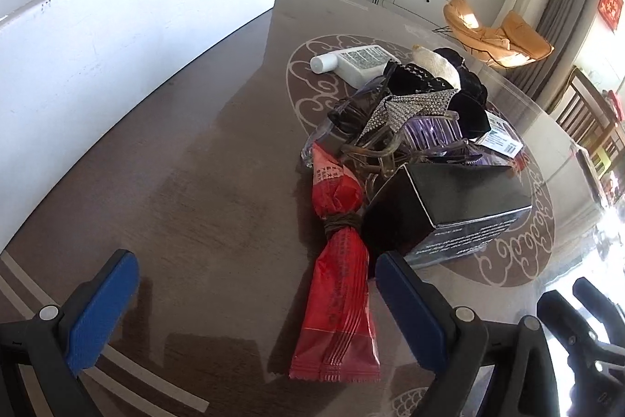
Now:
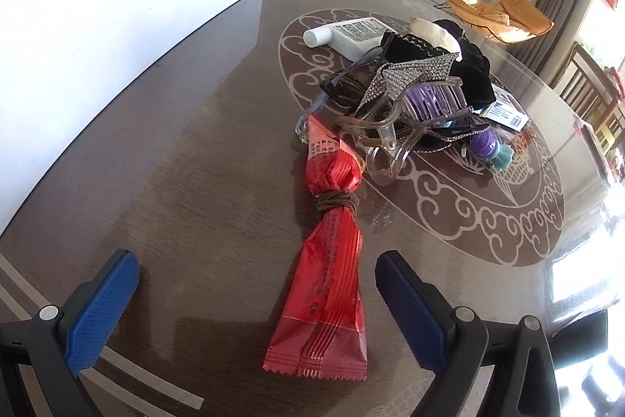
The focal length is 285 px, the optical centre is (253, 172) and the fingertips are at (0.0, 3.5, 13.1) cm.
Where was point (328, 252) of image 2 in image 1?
[340, 268]
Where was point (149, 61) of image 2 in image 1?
[162, 78]
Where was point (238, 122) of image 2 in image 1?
[246, 143]
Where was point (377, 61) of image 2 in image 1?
[379, 89]
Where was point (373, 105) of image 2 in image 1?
[375, 133]
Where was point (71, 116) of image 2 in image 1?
[87, 126]
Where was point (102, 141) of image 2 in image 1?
[115, 152]
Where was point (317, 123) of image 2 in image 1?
[322, 152]
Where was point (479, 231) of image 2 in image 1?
[469, 253]
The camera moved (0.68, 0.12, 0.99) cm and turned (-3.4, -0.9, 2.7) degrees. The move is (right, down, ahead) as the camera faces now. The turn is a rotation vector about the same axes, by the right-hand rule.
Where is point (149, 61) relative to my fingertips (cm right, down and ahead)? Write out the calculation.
In image 1: (162, 78)
Lens distortion: too large to triangulate
Estimated depth ≈ 19.1 cm
Right of the camera ≈ -7.8 cm
Down from the camera ≈ -8.3 cm
Offset = (right, down, depth) - fingertips = (-7.8, -8.3, 19.1) - (0.0, 3.5, 13.1) = (-7.8, -11.8, 6.0) cm
Is that point where the fingertips would close? no
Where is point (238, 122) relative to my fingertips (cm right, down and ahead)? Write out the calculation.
In image 1: (246, 143)
Lens distortion: small
With the camera's turn undone = (246, 143) rotated by (3.4, 0.9, -2.7) degrees = (249, 126)
Shift in x = 249 - 238 = 11 px
Pixels from centre = 249 - 253 = -4 px
Depth = (focal length · move right - pixels from centre · move ahead) / shift = (285 · 0.68 - (-4) · 0.99) / 11 = (193.8 - (-3.96)) / 11 = 197.76 / 11 = 18.0 cm
Right of the camera = (x - centre x) · depth / focal length = (238 - 253) · 18.0 / 285 = -0.9 cm
Down from the camera = (y - centre y) · depth / focal length = (122 - 172) · 18.0 / 285 = -3.2 cm
Offset = (right, down, depth) - fingertips = (-0.9, -3.2, 18.0) - (0.0, 3.5, 13.1) = (-0.9, -6.7, 4.9) cm
Is that point where the fingertips would close? no
